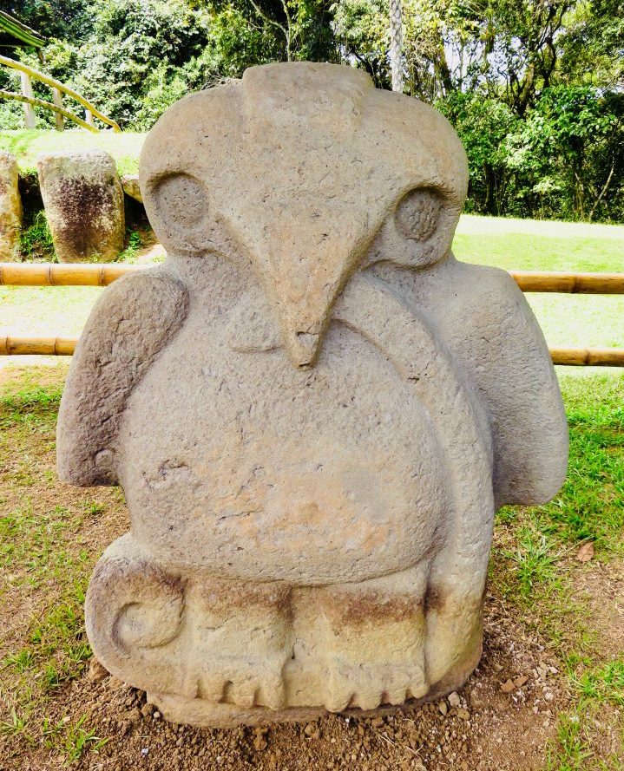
The carved stone bird figure — how wide is it in reality? Round it. Don't use digits.
three feet
Quick one: depth of the carved stone bird figure? Round it. Don't use digits.
six feet
